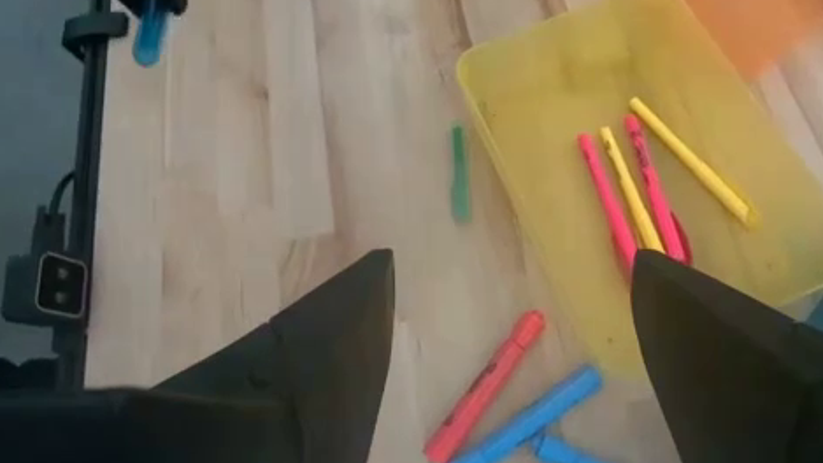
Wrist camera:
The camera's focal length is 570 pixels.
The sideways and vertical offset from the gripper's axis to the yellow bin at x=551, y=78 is 6.5 cm to the right and 3.7 cm down.
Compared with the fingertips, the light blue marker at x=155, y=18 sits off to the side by 14.3 cm to the left.
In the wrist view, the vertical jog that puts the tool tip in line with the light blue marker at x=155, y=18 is 3.4 cm up.
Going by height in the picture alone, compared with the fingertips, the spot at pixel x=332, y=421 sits lower.
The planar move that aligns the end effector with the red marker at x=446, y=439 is 2.2 cm to the left and 23.7 cm down.
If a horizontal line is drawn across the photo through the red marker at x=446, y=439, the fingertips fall above it.
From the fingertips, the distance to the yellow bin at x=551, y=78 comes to 40.4 cm.
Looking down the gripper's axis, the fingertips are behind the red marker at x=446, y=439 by 19.3 cm.
